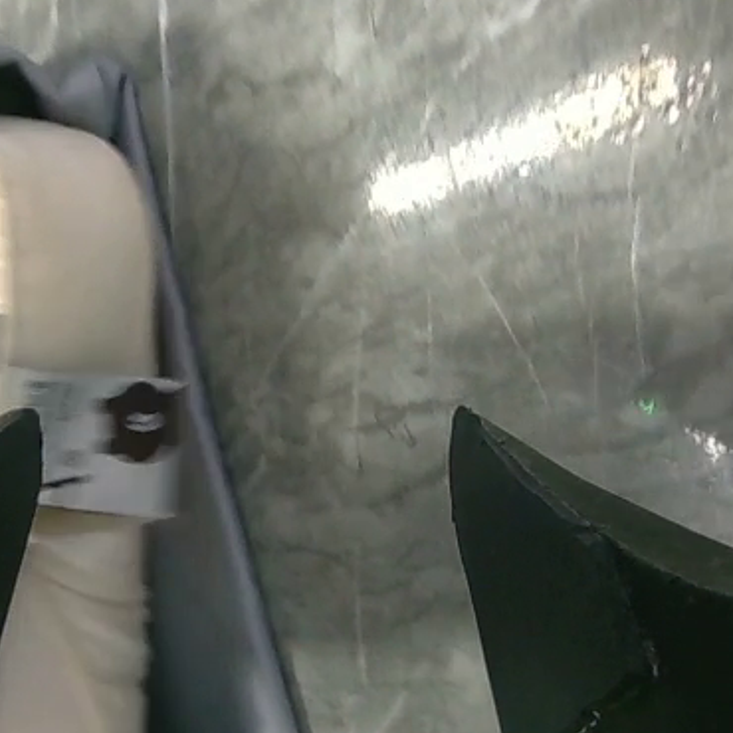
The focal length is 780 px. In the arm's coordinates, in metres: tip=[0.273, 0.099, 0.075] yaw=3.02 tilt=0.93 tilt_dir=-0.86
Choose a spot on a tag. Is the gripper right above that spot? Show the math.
Tag: at (109, 424)
Spot straight below the gripper: (435, 350)
Error right in the image ≈ -0.058 m
Error up in the image ≈ -0.020 m
Image right, in the arm's axes = (cos(yaw), sin(yaw)) = (cos(3.02), sin(3.02)) = (-0.993, 0.121)
Image up, in the arm's axes = (-sin(yaw), cos(yaw)) = (-0.121, -0.993)
Move = error right × image right + error up × image up = -0.058 × (-0.993, 0.121) + (-0.020) × (-0.121, -0.993) = (0.060, 0.013) m
Goal = tip + move = (0.273, 0.099) + (0.060, 0.013) = (0.333, 0.112) m
Distance to move = √(0.060² + 0.013²) = 0.061 m
Lined up (within 0.02 m)? 0.061 ≥ 0.02, so no
